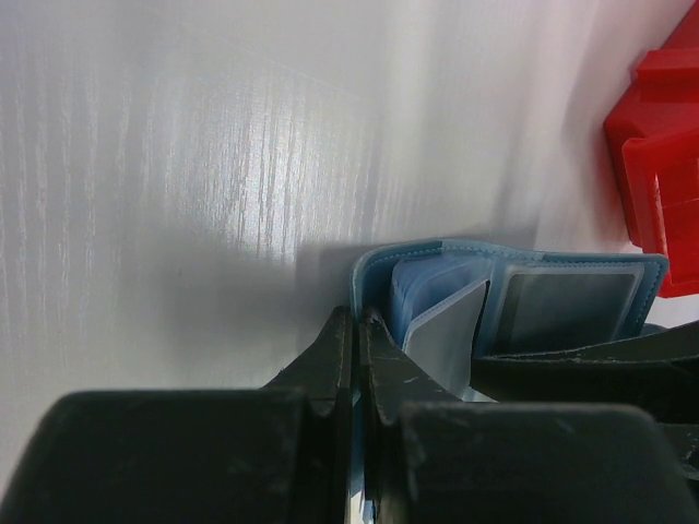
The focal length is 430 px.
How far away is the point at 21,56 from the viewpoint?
0.083m

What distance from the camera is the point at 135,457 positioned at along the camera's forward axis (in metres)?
0.031

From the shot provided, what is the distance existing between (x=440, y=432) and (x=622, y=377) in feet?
0.507

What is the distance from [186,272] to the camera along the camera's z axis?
115 mm

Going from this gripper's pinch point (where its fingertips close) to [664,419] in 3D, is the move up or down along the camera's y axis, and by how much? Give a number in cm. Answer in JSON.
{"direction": "down", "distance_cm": 3.9}

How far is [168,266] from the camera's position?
0.112 m

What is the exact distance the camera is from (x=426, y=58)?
139mm

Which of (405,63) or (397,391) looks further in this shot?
(405,63)

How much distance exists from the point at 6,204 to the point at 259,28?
0.070 meters

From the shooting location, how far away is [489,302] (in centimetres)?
16.8

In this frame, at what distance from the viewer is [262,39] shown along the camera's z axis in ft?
0.355

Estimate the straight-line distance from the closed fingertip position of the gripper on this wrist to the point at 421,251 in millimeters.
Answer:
35

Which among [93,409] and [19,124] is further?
[19,124]

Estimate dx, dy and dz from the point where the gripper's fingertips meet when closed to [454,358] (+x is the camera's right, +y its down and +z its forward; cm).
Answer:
(3.8, 1.8, 1.5)

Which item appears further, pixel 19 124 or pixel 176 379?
pixel 176 379

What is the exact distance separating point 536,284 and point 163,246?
0.442 ft

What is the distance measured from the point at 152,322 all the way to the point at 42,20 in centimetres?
7.1

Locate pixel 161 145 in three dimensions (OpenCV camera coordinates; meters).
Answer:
(-0.047, -0.028, 0.102)

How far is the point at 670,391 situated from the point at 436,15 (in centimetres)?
15.3

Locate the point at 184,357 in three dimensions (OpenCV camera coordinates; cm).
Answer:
(-4.9, 2.7, 12.2)

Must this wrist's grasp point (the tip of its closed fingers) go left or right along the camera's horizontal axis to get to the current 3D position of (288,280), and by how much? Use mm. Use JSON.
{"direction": "left", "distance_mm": 22}

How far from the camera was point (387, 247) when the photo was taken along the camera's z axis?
0.152m

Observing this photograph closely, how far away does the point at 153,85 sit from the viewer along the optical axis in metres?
0.098

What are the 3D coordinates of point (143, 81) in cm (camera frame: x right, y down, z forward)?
(-4.8, -4.1, 9.6)

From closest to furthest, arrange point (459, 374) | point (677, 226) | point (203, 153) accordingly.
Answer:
point (203, 153) < point (459, 374) < point (677, 226)

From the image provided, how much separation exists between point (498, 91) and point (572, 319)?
0.097m

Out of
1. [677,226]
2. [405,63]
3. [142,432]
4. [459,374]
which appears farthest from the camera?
[677,226]
